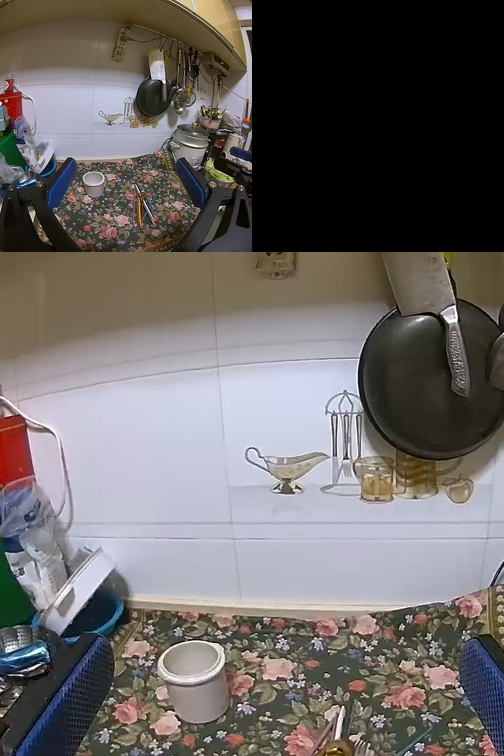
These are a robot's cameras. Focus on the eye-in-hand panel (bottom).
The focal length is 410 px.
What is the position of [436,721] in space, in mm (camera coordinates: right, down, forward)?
(244, 293, 460)

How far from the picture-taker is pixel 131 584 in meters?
0.806

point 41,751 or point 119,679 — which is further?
point 119,679

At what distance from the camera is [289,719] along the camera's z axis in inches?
20.33

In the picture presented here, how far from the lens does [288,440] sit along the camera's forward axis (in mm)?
648

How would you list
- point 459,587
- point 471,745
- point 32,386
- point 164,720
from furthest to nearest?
1. point 32,386
2. point 459,587
3. point 164,720
4. point 471,745

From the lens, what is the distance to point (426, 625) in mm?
622

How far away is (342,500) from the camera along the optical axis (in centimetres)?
65.9

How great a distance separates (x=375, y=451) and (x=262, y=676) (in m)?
0.397

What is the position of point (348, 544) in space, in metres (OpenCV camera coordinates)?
(0.162, 0.068, 0.679)

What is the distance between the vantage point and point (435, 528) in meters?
0.637

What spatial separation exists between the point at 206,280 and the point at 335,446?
34.3 centimetres

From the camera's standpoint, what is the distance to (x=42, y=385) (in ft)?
2.334

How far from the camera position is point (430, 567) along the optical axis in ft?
2.162

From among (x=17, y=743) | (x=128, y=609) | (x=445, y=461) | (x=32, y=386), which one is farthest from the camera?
(x=128, y=609)

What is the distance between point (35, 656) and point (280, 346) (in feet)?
2.095

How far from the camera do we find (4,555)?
0.644 metres

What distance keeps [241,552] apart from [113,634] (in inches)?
11.64

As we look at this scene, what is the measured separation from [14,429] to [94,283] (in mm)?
321

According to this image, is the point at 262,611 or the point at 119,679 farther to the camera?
the point at 262,611

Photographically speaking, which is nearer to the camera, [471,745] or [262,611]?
[471,745]

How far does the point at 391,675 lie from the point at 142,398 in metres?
0.610

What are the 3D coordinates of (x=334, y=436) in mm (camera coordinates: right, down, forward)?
(127, -107, 630)
